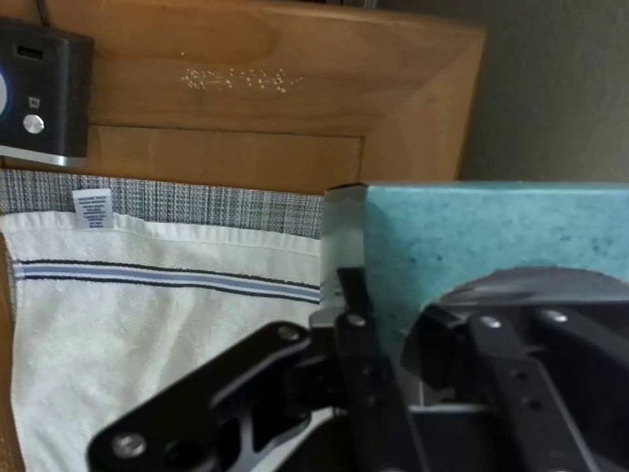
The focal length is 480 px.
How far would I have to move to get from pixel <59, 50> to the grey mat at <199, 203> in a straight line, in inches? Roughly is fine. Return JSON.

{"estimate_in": 6}

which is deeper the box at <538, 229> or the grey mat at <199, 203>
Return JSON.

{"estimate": "grey mat"}

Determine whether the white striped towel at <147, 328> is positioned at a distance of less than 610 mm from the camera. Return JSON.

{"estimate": true}

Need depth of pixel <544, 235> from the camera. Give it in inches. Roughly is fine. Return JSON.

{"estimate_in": 6}

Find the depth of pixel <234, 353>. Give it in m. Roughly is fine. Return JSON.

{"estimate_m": 0.11}

